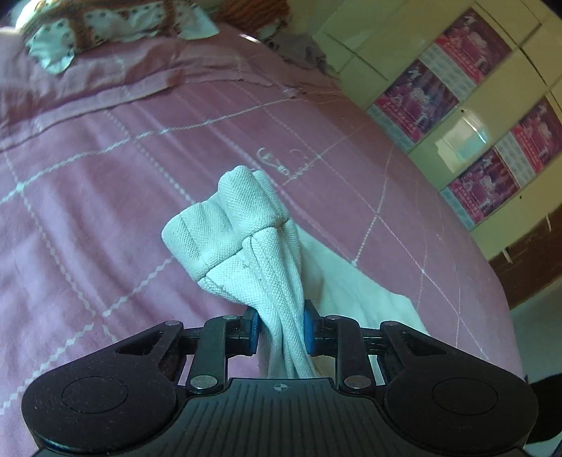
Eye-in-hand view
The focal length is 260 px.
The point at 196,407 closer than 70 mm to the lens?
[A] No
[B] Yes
[B] Yes
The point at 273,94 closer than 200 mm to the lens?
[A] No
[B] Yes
[A] No
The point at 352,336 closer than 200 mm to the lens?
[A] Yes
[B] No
[A] Yes
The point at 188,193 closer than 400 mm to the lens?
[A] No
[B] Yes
[B] Yes
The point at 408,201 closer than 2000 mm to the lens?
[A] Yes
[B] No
[A] Yes
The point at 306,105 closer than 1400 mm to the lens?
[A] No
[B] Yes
[B] Yes
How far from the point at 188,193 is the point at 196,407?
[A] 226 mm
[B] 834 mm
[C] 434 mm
[A] 226 mm
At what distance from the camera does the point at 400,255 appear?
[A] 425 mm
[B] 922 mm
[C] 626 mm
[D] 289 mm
[A] 425 mm
